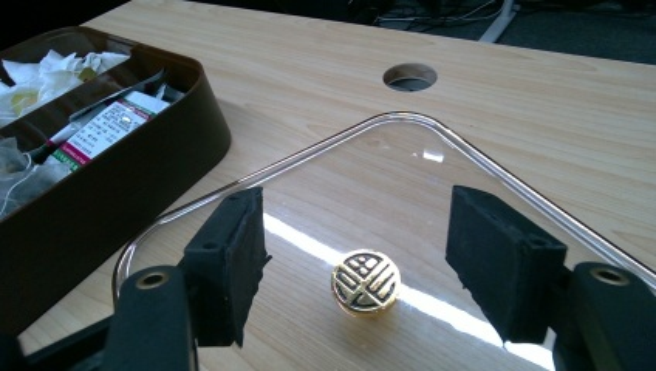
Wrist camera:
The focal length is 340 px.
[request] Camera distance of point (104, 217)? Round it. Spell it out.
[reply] eight inches
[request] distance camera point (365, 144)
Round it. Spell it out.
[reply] ten inches
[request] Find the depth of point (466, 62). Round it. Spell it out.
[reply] thirteen inches
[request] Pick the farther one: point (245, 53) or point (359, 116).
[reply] point (245, 53)
